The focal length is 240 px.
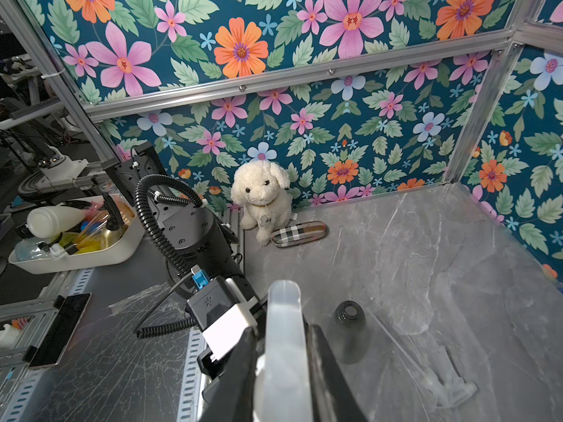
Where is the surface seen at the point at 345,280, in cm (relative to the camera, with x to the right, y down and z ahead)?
(16.2, 16.5, 61.1)

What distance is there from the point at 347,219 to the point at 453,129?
0.39 metres

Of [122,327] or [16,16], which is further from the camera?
[122,327]

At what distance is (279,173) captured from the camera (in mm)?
619

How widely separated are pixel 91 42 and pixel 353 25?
0.55 metres

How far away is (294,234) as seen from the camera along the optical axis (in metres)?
0.68

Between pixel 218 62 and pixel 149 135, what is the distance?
260 millimetres

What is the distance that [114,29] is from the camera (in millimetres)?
456

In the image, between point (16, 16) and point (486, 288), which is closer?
point (16, 16)

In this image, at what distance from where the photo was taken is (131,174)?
393 mm

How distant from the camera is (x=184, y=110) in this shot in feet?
1.90

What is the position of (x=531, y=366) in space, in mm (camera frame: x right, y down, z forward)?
(461, 271, 457)

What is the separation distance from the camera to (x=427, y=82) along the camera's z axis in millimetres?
610

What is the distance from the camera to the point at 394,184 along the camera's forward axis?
0.82m

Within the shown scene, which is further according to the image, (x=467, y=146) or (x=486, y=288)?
(x=467, y=146)

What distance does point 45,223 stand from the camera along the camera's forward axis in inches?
26.51

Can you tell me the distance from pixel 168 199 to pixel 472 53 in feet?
2.46
